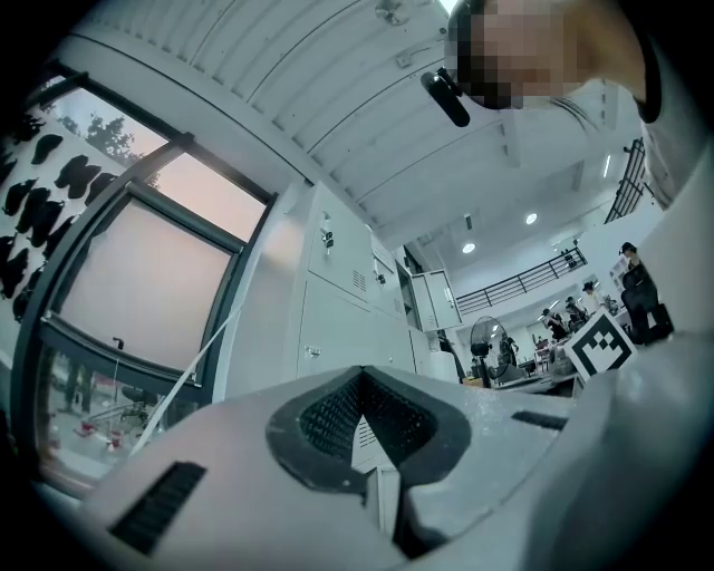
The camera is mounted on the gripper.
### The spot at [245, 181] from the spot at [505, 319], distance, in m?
I get 7.703 metres.

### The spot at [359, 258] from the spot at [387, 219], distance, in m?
I get 1.634 metres.

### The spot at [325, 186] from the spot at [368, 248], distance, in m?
I get 0.330 metres.

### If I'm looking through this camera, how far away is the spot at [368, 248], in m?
Approximately 0.758 metres.

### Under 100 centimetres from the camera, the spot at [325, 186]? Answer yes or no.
yes

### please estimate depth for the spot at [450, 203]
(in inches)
65.9 inches from the camera.

